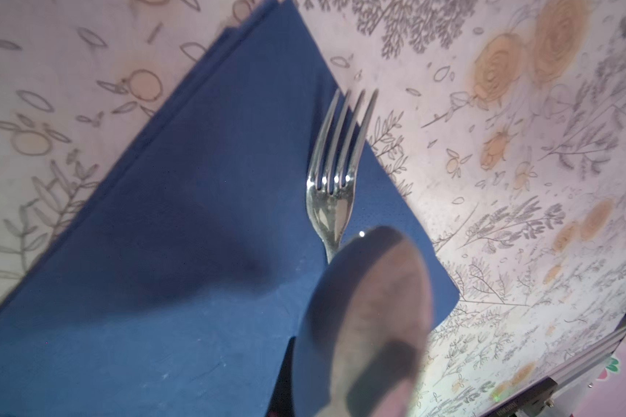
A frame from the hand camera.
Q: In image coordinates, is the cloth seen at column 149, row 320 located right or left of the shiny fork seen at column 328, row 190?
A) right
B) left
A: B)
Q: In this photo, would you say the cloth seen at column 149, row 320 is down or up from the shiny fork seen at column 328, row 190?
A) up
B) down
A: B)
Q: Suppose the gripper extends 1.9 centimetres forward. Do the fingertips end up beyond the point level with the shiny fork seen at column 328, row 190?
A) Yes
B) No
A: B)
